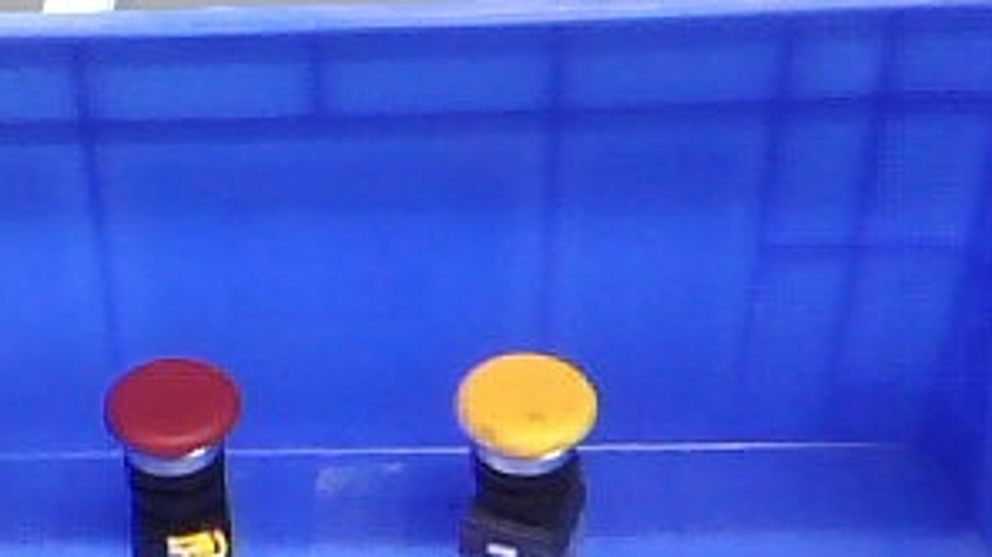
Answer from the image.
Trading the positions of the orange-yellow round-capped button at (x=531, y=407) and the glossy red round-capped button at (x=172, y=407), which of them, the orange-yellow round-capped button at (x=531, y=407) or the glossy red round-capped button at (x=172, y=407), moves to the right?
the glossy red round-capped button
From the camera's view, which side of the orange-yellow round-capped button at (x=531, y=407) should I push, right or left, to slide it away from the glossy red round-capped button at (x=172, y=407)?
left
